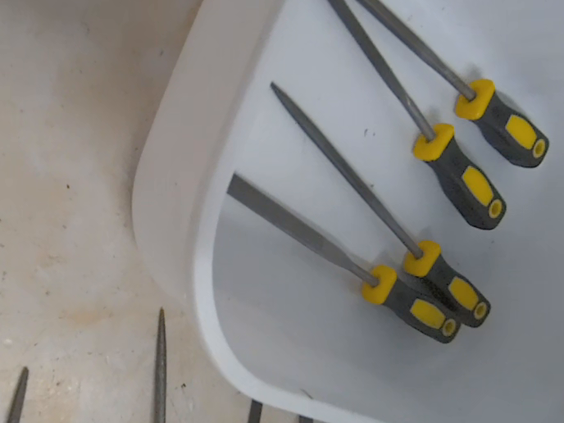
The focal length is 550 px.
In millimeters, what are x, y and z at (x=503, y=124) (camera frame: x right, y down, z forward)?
(92, -35, 291)

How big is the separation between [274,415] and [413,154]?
0.415 ft

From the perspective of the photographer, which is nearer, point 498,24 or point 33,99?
point 33,99

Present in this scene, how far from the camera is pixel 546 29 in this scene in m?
0.259

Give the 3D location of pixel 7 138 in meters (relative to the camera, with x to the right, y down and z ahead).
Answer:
(-0.083, -0.021, 0.153)

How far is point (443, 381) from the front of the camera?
0.302 metres

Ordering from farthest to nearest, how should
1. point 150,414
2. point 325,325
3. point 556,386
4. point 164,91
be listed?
1. point 556,386
2. point 325,325
3. point 150,414
4. point 164,91

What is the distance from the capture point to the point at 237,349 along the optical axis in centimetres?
15.4

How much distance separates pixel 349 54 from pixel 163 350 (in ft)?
0.426

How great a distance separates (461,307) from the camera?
0.305 m

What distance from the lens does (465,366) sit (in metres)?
0.313

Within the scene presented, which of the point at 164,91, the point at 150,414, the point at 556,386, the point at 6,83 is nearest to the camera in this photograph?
the point at 6,83

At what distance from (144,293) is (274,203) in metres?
0.062

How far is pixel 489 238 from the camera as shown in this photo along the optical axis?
1.073ft

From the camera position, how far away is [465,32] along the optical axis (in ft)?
0.881

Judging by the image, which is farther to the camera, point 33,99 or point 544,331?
point 544,331

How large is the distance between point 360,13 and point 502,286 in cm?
16.6

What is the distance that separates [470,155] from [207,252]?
19.5cm

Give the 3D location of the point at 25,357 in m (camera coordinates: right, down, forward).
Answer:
(-0.088, 0.048, 0.172)

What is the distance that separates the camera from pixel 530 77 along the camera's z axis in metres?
0.296

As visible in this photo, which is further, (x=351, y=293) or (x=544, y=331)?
(x=544, y=331)

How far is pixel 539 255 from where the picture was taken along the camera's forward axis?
326 mm

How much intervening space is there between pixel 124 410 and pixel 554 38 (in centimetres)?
21.9
